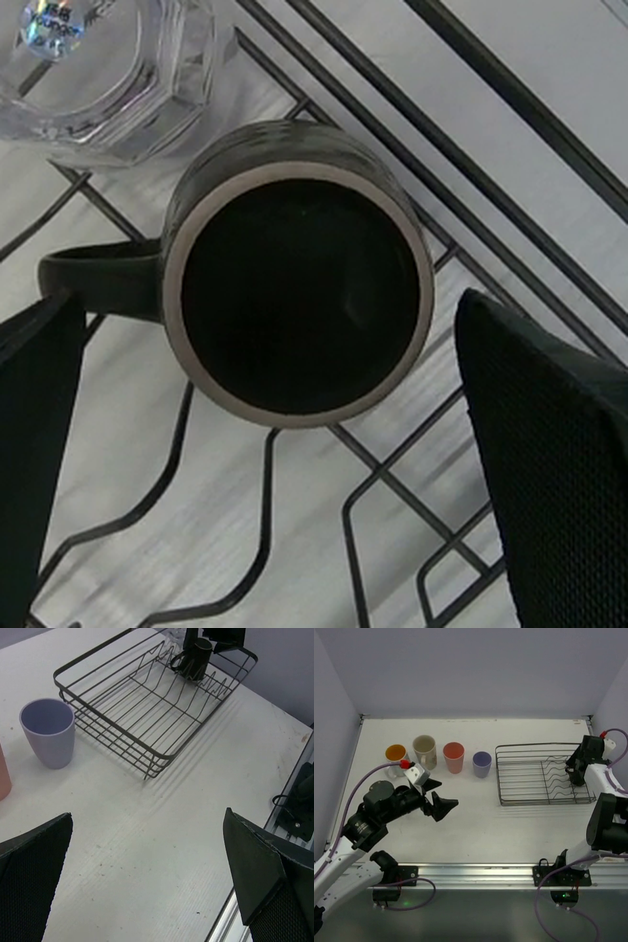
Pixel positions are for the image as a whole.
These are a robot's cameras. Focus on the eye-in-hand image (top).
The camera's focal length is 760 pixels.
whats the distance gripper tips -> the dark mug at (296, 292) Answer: My estimate: 1.2 cm.
